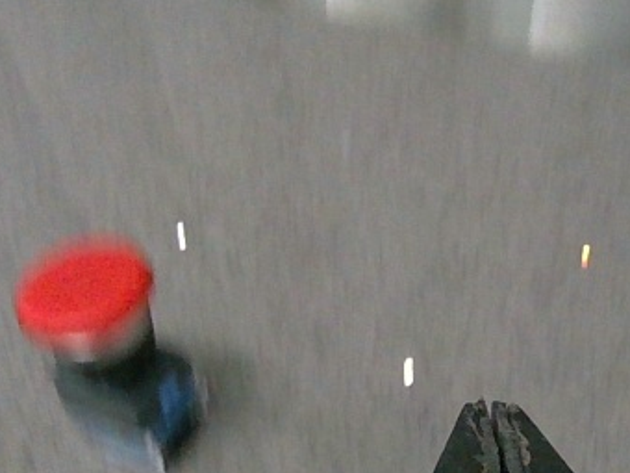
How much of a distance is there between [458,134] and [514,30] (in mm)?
123

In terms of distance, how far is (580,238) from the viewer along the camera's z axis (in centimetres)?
34.0

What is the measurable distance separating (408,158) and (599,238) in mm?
112

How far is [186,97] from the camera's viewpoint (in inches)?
18.32

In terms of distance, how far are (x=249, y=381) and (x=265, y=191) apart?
0.399 feet

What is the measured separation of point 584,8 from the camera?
440mm

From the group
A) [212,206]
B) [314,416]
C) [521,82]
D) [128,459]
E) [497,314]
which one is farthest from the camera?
[521,82]

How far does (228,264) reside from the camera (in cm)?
35.1

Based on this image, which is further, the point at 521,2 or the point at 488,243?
the point at 521,2

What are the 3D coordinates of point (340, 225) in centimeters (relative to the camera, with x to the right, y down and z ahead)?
(1.3, -0.5, 36.4)

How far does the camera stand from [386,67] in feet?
1.56

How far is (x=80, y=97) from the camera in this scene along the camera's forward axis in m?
0.47

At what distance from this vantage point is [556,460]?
8.1 cm

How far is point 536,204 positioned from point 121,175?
8.66 inches

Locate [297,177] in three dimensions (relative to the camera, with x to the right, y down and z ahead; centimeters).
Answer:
(-0.8, -3.1, 39.7)

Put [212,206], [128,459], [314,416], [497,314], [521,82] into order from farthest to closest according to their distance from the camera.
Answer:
[521,82]
[212,206]
[497,314]
[314,416]
[128,459]

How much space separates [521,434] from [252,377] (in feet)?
0.73

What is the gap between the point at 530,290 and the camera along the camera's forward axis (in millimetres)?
319

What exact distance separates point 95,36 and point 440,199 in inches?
11.60

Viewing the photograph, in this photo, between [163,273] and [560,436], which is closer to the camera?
[560,436]

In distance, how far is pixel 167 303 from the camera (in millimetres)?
336

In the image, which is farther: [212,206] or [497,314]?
[212,206]

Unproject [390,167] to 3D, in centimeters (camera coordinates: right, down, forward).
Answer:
(4.1, -3.7, 39.5)
